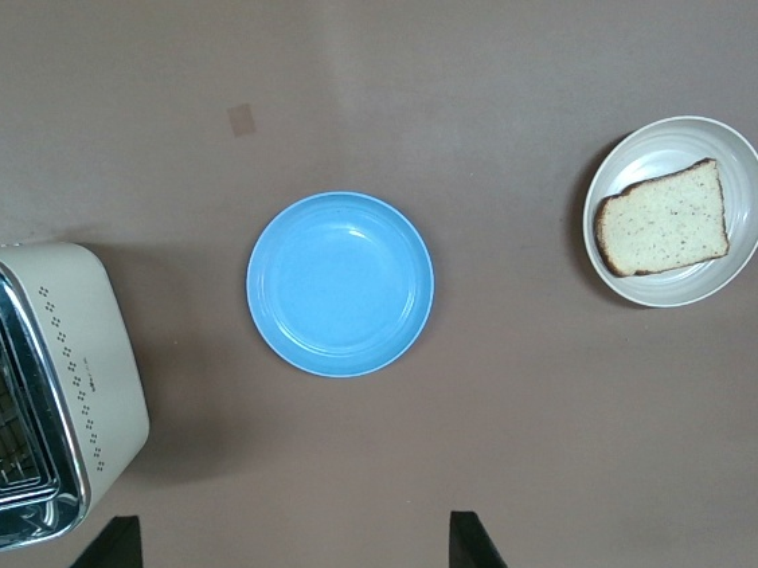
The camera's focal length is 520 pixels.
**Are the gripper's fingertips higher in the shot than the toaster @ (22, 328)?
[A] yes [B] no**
B

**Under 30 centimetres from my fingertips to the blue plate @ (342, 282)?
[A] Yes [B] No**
B

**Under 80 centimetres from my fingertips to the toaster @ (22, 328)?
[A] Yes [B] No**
A

